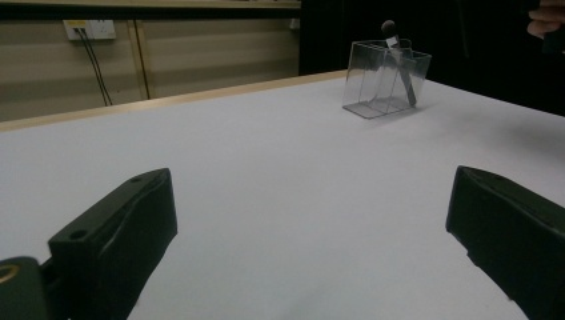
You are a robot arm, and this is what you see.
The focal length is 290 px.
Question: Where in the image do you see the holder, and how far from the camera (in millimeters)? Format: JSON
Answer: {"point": [372, 83], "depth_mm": 411}

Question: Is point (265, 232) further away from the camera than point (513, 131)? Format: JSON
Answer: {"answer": false}

